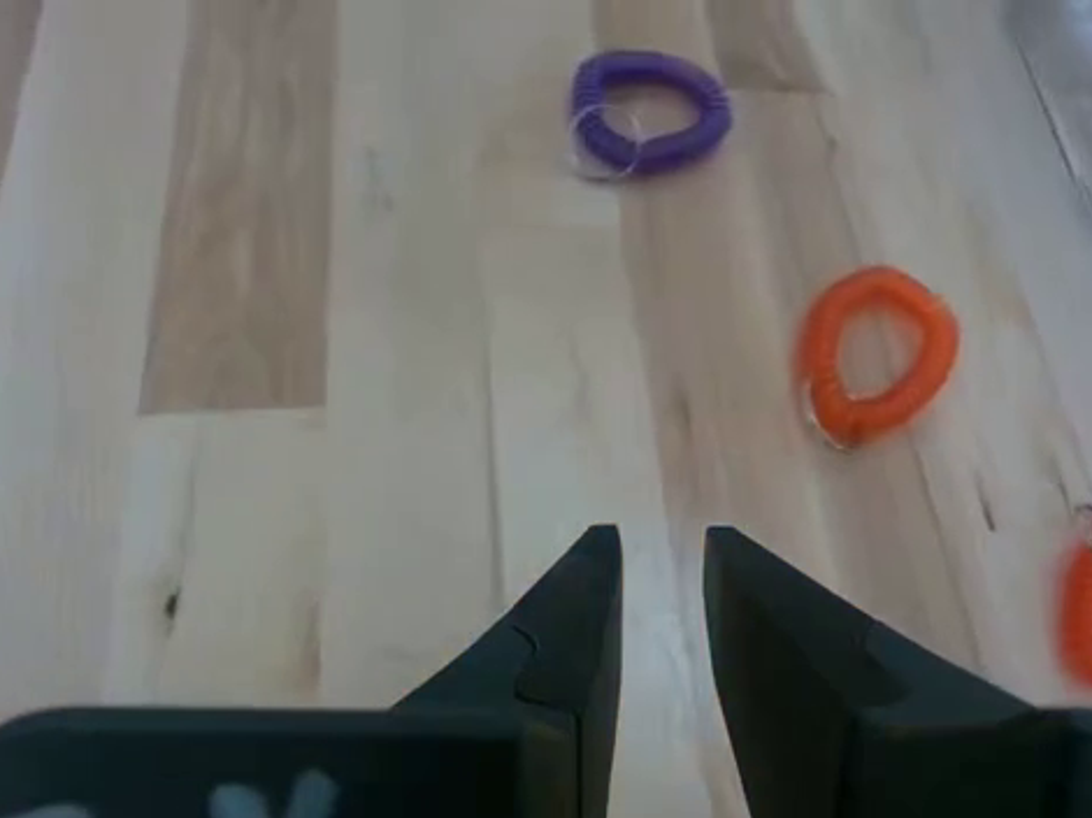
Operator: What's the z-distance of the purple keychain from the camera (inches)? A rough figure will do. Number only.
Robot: 10
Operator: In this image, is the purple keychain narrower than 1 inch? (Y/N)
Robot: N
